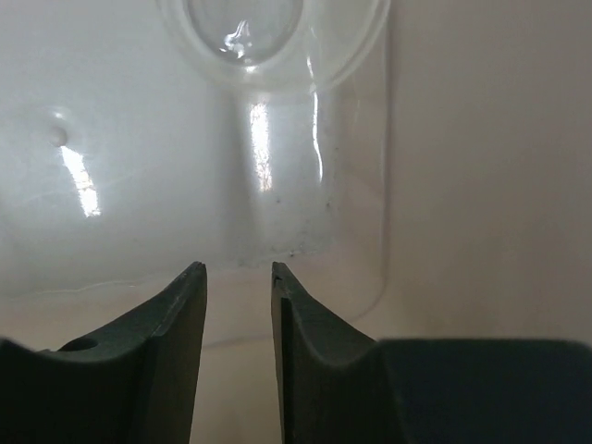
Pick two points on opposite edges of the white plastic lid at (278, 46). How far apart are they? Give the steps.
Physical size ≈ 8.0 cm
Opposite edges: (178, 46), (371, 46)
Apparent size = 371 - 178 = 193 px
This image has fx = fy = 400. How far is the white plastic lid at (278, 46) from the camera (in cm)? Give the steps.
Depth = focal length * physical size / apparent size = 400 * 8.0 / 193 = 16.6 cm
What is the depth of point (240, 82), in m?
0.168
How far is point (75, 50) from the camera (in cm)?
15.6
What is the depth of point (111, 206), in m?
0.184
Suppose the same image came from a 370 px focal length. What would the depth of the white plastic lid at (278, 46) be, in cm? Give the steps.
Depth = focal length * physical size / apparent size = 370 * 8.0 / 193 = 15.3 cm
